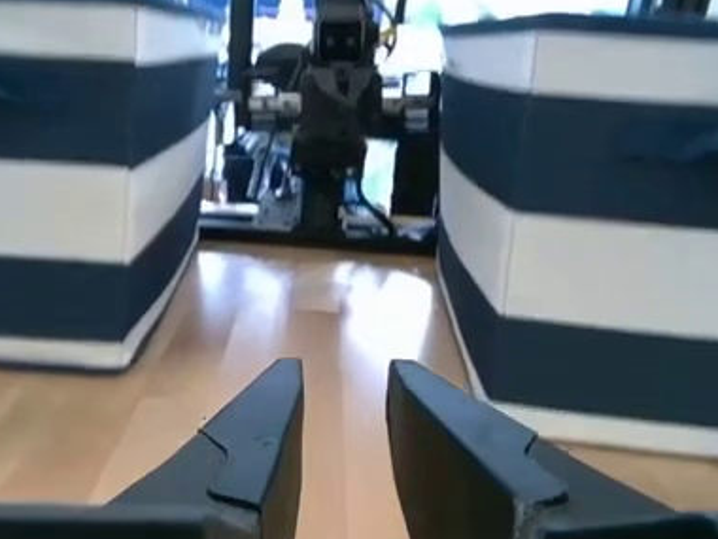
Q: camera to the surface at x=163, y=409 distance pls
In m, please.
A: Roughly 0.412 meters.
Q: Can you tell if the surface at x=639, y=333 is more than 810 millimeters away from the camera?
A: No.
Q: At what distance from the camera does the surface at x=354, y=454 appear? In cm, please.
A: Roughly 39.7 centimeters.
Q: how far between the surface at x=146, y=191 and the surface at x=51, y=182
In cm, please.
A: Roughly 6.4 centimeters.
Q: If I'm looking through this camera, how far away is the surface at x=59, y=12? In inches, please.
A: Roughly 13.1 inches.
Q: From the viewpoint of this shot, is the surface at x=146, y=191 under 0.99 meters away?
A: Yes.
